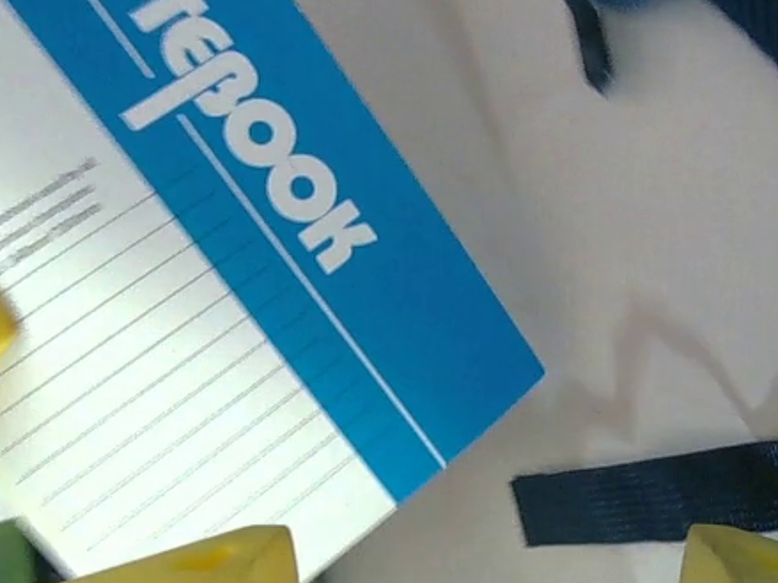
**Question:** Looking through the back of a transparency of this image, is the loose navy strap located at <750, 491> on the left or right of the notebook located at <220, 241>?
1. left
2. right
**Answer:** 1

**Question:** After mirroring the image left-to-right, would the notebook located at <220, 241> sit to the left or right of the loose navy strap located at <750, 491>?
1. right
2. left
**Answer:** 1

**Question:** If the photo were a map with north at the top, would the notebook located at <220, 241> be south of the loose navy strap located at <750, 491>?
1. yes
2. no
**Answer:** 2

